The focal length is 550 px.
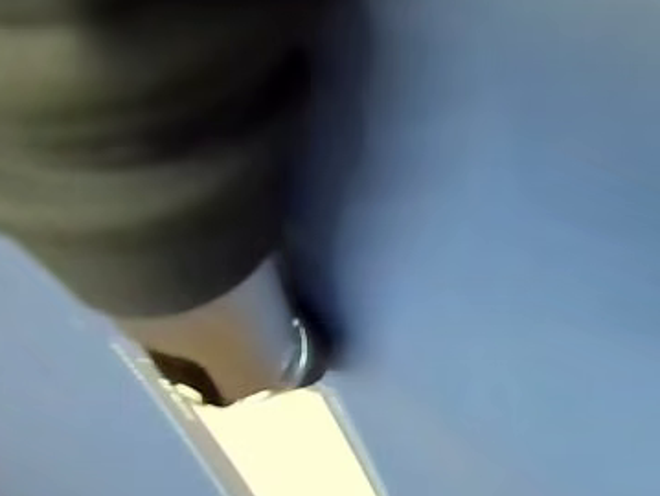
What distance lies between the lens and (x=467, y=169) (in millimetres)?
68

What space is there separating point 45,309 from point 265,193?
7.9cm

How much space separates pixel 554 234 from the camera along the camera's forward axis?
0.221 feet

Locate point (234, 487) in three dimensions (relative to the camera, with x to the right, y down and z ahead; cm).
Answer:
(-2.5, 6.3, 15.2)

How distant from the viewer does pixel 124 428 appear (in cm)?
14.8

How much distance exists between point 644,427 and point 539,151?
0.047 m

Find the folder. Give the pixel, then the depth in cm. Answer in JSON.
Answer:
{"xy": [576, 256], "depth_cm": 6.8}

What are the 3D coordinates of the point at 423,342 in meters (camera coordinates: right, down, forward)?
(0.015, 0.016, 0.091)

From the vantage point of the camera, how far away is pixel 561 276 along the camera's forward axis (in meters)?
0.071

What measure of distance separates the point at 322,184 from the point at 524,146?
28mm

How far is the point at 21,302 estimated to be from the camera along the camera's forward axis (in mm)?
126

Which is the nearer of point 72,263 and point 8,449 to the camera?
point 72,263

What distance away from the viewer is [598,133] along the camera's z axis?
0.059 metres

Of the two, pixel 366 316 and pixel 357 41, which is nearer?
pixel 357 41

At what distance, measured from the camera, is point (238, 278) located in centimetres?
7.1

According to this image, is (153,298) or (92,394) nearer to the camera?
(153,298)

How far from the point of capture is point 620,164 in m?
0.059
